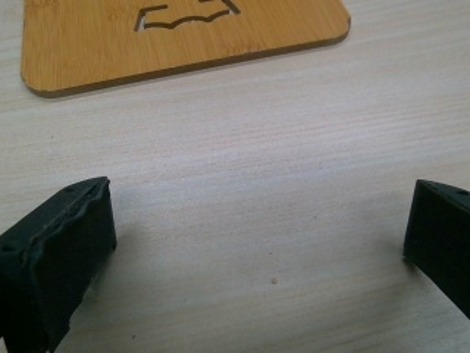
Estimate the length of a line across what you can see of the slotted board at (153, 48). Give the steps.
Physical size: about 12.3 cm
Edges: (22, 48), (307, 48)
Size in pixels = 307 - 22 = 285 px
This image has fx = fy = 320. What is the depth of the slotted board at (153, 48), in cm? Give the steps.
Depth = focal length * physical size / size in pixels = 320 * 12.3 / 285 = 13.8 cm
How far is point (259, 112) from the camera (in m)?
0.124
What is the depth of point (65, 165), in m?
0.113
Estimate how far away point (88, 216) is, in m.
0.074
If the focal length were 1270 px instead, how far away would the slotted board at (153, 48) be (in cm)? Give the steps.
Depth = focal length * physical size / size in pixels = 1270 * 12.3 / 285 = 54.8 cm
